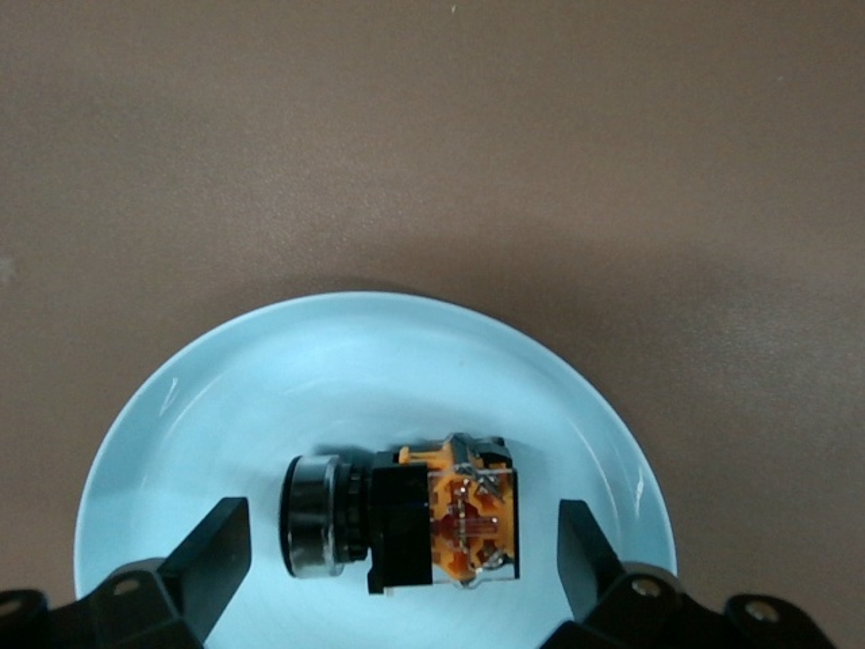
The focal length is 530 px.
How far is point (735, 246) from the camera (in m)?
0.160
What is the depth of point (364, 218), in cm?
16.3
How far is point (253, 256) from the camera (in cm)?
16.6
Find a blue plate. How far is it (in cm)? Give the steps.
Position in the image: (368, 371)
Opposite edges: (91, 470), (650, 470)
Size in pixels = 650 - 91 = 559 px
Physical size ~ 16.8 cm
Depth = focal length * physical size / size in pixels = 530 * 16.8 / 559 = 15.9 cm
